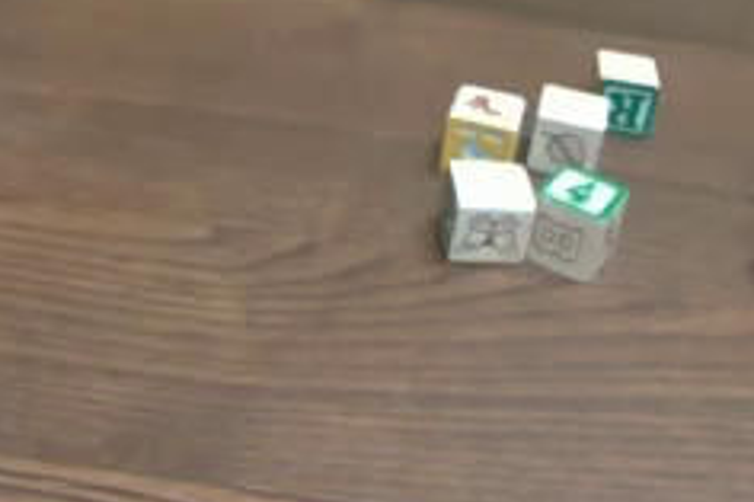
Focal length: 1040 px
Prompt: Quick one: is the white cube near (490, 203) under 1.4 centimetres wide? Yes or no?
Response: no

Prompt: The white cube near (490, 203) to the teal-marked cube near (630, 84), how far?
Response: 13.8 centimetres

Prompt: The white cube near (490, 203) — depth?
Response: The white cube near (490, 203) sits about 39.1 centimetres away.

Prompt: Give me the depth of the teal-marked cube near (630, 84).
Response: Somewhere near 49.9 centimetres.

